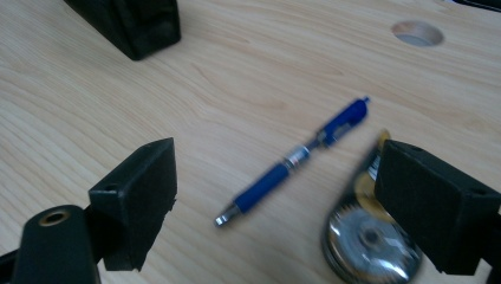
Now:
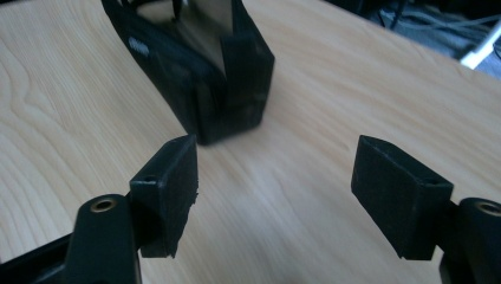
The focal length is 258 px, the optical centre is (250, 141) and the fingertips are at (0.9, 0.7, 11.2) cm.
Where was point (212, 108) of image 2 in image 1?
[131, 17]
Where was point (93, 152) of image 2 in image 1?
[48, 80]
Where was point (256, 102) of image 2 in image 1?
[169, 16]
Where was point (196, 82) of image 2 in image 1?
out of view
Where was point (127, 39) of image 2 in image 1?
out of view
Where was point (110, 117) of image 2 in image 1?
[56, 58]
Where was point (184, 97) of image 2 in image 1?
[107, 12]
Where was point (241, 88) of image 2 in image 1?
[150, 1]
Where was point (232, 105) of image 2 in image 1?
[147, 18]
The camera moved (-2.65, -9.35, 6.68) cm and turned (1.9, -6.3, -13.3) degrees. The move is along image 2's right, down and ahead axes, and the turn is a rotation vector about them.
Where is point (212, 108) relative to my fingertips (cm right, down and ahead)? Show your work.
Match in image 1: (131, 17)
Lens distortion: small
Corrected for the turn = (131, 17) rotated by (-1.9, 6.3, 13.3) degrees = (194, 12)
Disparity in y = 12 - 108 = -96 px
Pixels from centre = 12 - 141 = -129 px
Depth = (focal length × move down - pixels from centre × move ahead) / disparity = (258 × (-9.35) - (-129) × 6.68) / (-96) = (-2412.3 - (-861.72)) / (-96) = -1550.58 / (-96) = 16.2 cm
Right of the camera = (x - centre x) × depth / focal length = (212 - 250) × 16.2 / 258 = -2.4 cm
Down from the camera = (y - centre y) × depth / focal length = (108 - 141) × 16.2 / 258 = -2.1 cm
From the fingertips = (right, down, depth) - fingertips = (-2.4, -2.1, 16.2) - (0.9, 0.7, 11.2) = (-3.3, -2.8, 5.0) cm
Between the fingers? no
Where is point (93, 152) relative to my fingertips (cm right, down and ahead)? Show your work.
Match in image 1: (48, 80)
Lens distortion: small
Corrected for the turn = (48, 80) rotated by (-1.9, 6.3, 13.3) degrees = (108, 55)
Disparity in y = 55 - 152 = -97 px
Pixels from centre = 55 - 141 = -86 px
Depth = (focal length × move down - pixels from centre × move ahead) / disparity = (258 × (-9.35) - (-86) × 6.68) / (-97) = (-2412.3 - (-574.48)) / (-97) = -1837.82 / (-97) = 18.9 cm
Right of the camera = (x - centre x) × depth / focal length = (93 - 250) × 18.9 / 258 = -11.5 cm
Down from the camera = (y - centre y) × depth / focal length = (152 - 141) × 18.9 / 258 = 0.8 cm
From the fingertips = (right, down, depth) - fingertips = (-11.5, 0.8, 18.9) - (0.9, 0.7, 11.2) = (-12.4, 0.1, 7.7) cm
Between the fingers? no
